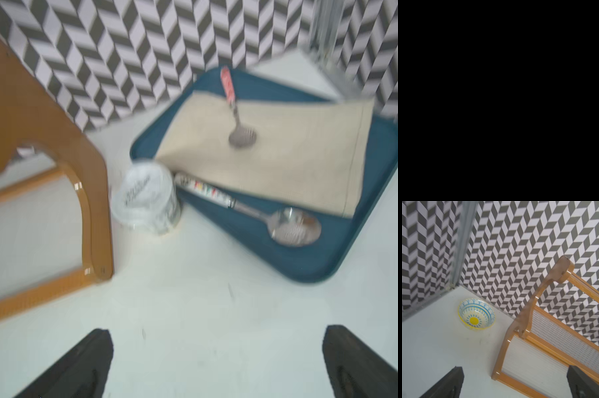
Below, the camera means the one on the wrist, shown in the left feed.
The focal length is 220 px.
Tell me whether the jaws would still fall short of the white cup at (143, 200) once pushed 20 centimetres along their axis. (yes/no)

no

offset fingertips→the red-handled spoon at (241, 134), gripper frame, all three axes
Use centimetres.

5.4 centimetres to the right, 3.4 centimetres up and 23.7 centimetres forward

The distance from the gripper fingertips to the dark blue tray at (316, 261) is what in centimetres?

16.5 centimetres

